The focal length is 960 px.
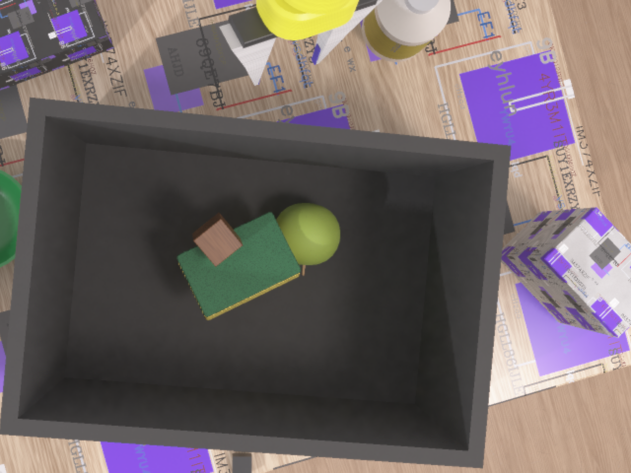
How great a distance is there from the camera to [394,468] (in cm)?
176.7

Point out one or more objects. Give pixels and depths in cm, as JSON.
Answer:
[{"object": "box", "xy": [583, 270], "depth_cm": 84.5}, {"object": "block", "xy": [242, 463], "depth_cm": 95.8}]

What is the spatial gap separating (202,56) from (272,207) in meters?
0.168

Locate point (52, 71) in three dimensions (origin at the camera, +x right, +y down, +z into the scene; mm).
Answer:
(-261, -164, 954)

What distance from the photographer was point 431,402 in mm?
913

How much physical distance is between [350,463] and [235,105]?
971mm

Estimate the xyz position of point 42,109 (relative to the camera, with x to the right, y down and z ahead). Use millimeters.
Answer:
(-210, -97, 738)

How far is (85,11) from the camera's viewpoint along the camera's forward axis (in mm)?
895

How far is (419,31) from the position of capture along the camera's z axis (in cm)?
87.8

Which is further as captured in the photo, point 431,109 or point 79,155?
point 431,109

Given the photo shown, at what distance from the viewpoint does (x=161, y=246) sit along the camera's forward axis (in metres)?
0.961

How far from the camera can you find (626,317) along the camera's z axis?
0.849 metres

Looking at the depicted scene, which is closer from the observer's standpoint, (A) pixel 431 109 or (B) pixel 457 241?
(B) pixel 457 241

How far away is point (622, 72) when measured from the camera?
71.18 inches

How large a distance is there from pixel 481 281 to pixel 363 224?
8.94 inches

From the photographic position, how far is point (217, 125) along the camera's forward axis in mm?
750

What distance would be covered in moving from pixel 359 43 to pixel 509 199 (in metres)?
0.223
